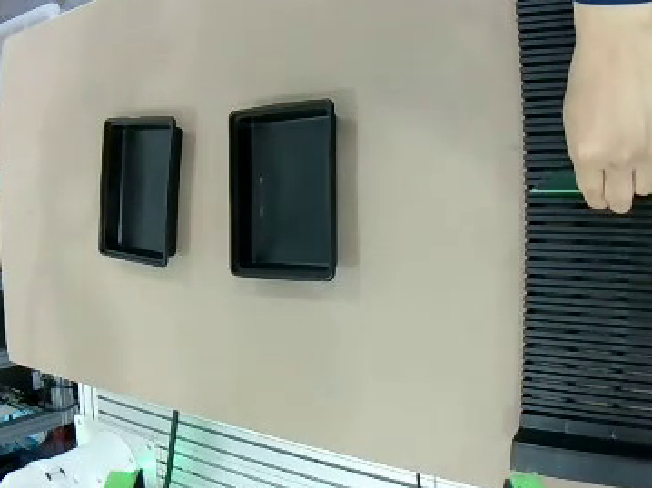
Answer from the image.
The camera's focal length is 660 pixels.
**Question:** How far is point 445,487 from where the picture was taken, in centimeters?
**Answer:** 78.8 centimeters.

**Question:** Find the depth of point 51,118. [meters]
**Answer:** It's 0.971 meters away.

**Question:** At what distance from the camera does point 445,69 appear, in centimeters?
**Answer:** Its depth is about 62.0 centimeters.

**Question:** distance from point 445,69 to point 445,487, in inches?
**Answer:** Best guess: 20.2 inches.

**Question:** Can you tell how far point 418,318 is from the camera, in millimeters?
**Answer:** Approximately 653 millimeters.

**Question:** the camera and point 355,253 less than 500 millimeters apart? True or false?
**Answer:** False

